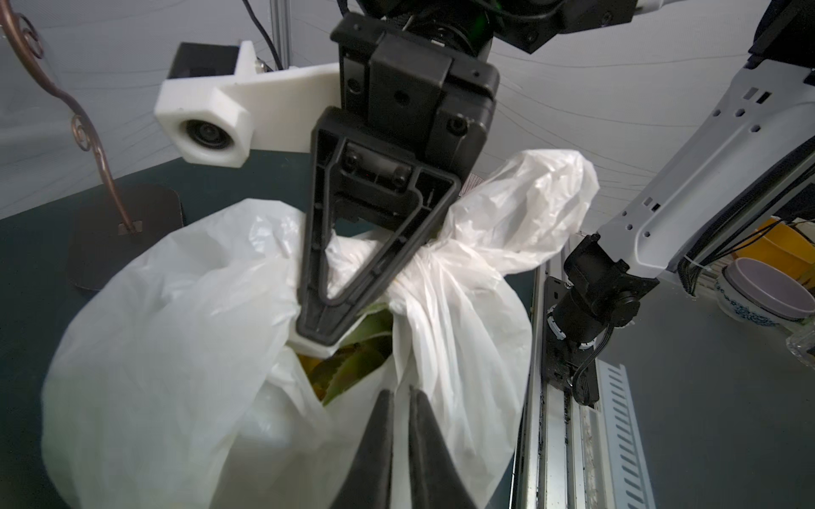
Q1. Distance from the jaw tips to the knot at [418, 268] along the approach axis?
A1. 0.031 meters

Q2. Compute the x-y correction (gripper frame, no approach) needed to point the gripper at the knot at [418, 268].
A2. 0.006 meters to the right / 0.032 meters up

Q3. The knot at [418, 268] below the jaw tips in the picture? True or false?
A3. False

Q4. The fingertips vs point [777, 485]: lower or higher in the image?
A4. Higher

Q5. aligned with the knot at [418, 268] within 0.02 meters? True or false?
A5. False

